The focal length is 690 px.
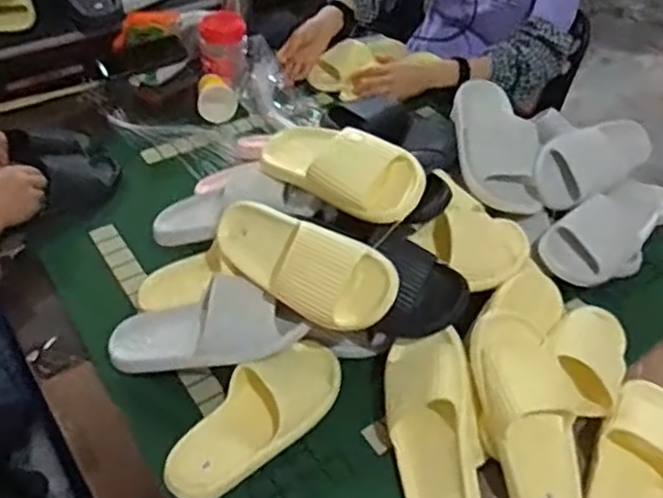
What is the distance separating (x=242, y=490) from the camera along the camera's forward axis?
75.6 centimetres

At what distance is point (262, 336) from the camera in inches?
31.43

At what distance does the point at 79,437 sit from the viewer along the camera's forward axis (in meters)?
0.81

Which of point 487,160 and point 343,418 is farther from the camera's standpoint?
point 487,160

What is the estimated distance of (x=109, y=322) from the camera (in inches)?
34.57

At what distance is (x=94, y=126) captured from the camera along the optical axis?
1262 millimetres

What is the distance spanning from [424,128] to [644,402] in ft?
1.68

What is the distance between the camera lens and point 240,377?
81.2cm

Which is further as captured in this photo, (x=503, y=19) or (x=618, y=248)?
(x=503, y=19)

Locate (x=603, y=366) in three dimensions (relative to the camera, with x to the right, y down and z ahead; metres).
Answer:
(0.336, 0.146, 0.852)

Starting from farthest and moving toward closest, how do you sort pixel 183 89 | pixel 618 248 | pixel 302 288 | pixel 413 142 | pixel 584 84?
pixel 584 84 > pixel 183 89 > pixel 413 142 > pixel 618 248 > pixel 302 288

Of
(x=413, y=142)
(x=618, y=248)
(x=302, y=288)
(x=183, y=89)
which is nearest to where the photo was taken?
(x=302, y=288)

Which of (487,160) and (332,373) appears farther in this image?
(487,160)

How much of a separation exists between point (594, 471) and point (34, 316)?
0.72 meters

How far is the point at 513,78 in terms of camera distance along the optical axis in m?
1.30

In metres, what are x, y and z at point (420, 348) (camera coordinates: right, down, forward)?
(0.104, 0.117, 0.807)

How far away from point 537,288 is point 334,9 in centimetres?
72.6

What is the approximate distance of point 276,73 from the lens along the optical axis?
129.1 cm

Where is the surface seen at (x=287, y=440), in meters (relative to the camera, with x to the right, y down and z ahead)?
(-0.050, 0.217, 0.780)

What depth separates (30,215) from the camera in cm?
100.6

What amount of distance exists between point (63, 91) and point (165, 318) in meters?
0.59

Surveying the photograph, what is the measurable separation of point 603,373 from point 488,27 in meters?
0.81

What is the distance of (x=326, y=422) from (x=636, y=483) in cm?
35.3
